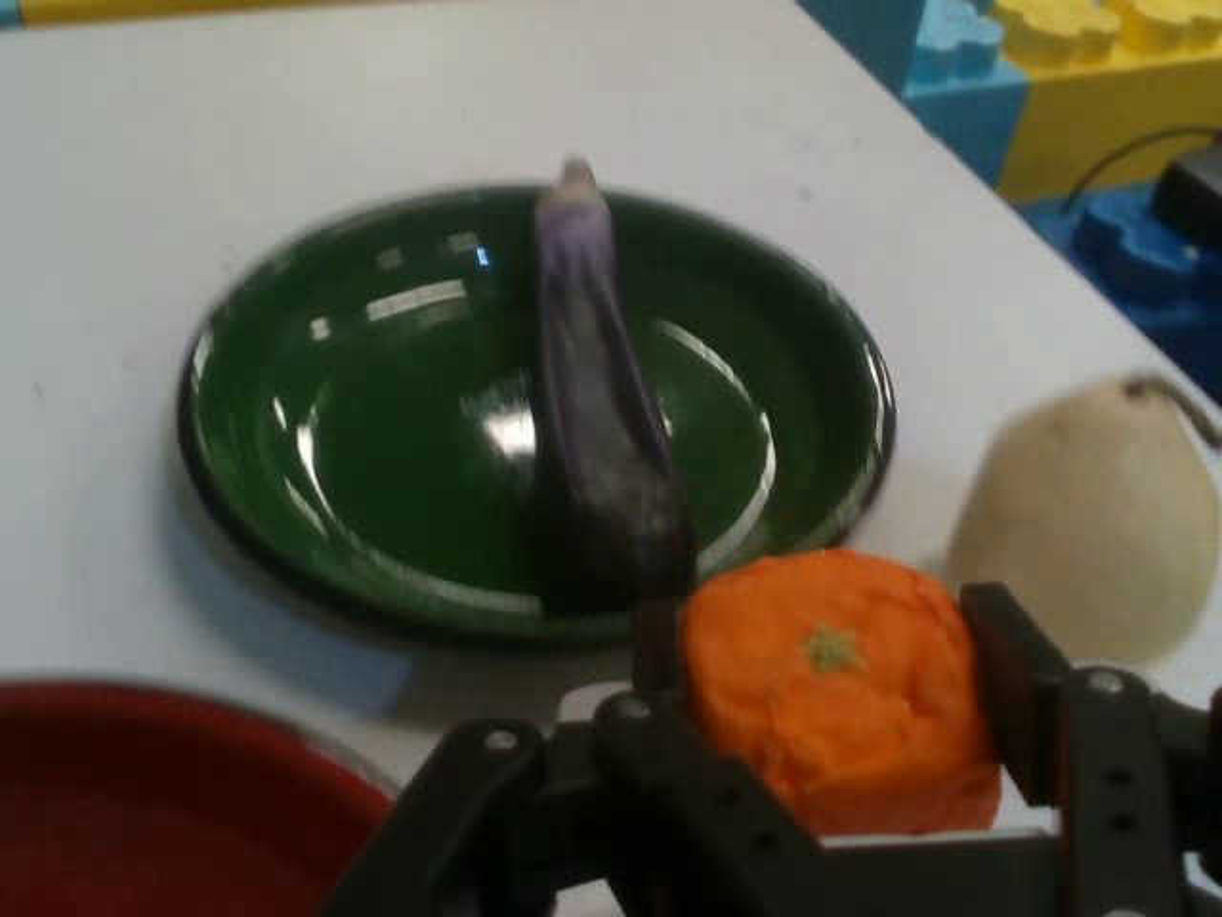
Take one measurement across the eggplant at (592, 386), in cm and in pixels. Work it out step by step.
Physical size ≈ 3.6 cm
Edges: (535, 401), (643, 374)
Apparent size = √((643 - 535)² + (401 - 374)²) = 111 px
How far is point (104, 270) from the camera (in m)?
0.45
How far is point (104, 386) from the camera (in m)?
0.40
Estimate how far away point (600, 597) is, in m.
0.32
